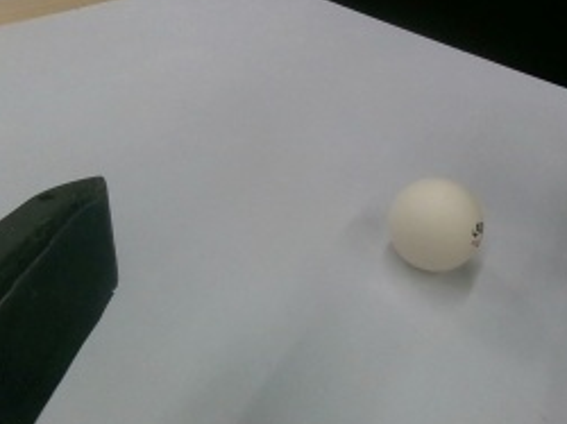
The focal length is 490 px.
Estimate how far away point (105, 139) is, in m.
0.265
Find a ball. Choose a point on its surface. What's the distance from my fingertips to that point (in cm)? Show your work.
Where the fingertips would meet: pixel (339, 196), depth ≈ 11.4 cm
Ball: pixel (434, 225), depth ≈ 19.8 cm
Forward = object depth - fingertip depth = 19.8 - 11.4 = 8.4 cm
Right of the fingertips ≈ 4.5 cm
Down from the fingertips ≈ 1.7 cm
Total distance = √(forward² + right² + down²) = √(8.4² + 4.5² + 1.7²) = 9.7 cm
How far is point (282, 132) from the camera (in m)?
0.294
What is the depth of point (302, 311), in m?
0.197
